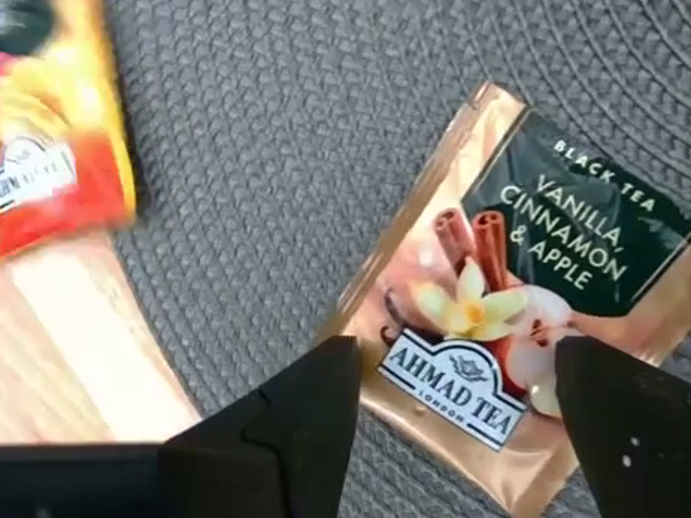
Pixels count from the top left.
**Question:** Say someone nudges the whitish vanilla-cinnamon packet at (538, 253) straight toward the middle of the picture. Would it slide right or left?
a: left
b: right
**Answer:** a: left

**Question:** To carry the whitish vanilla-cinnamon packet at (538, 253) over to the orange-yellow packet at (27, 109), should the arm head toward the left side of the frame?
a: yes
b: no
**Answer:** a: yes

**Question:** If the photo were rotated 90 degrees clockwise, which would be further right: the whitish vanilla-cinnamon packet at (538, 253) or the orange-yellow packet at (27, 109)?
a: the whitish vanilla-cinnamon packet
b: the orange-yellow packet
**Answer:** b: the orange-yellow packet

